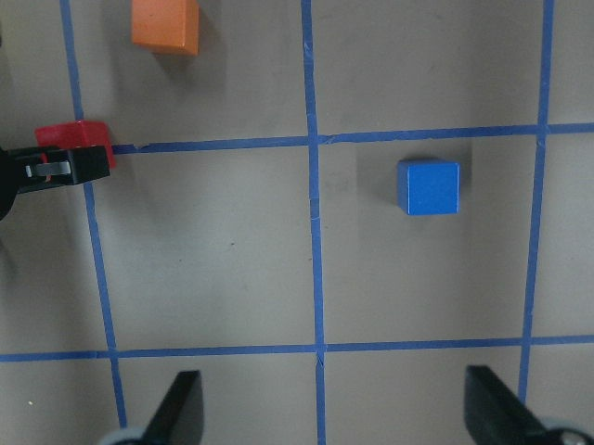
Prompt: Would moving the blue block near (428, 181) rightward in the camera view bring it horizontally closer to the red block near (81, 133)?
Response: no

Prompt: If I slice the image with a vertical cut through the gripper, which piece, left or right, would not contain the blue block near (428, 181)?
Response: left

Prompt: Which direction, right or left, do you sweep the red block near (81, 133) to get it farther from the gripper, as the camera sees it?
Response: left

